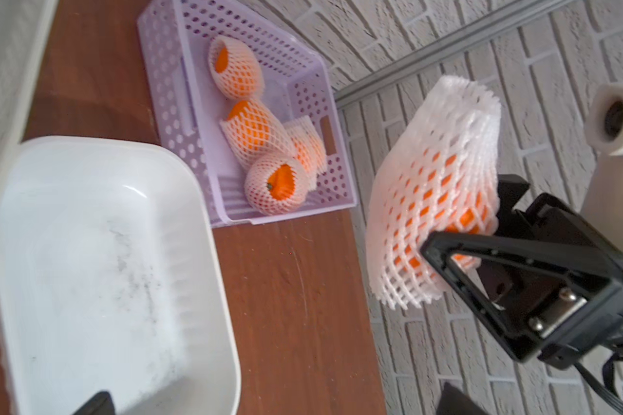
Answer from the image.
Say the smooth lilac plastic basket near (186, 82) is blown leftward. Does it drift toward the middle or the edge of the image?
the edge
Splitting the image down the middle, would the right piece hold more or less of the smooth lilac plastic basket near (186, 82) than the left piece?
less
